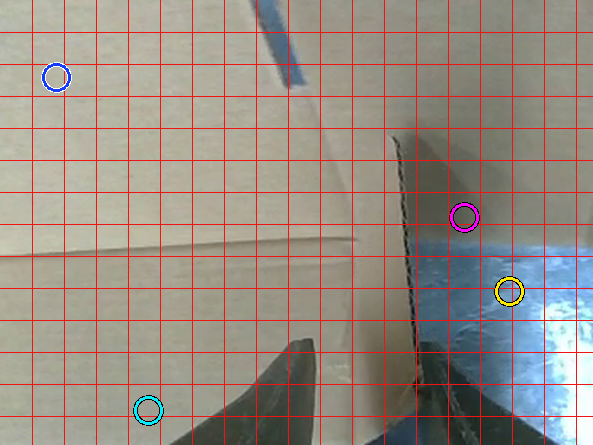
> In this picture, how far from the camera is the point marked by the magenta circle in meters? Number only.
0.168
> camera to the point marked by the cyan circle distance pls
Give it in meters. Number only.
0.193
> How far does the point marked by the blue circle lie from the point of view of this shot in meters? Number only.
0.138
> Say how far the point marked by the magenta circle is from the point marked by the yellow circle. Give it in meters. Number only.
0.025
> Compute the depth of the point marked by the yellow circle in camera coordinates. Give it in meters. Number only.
0.174
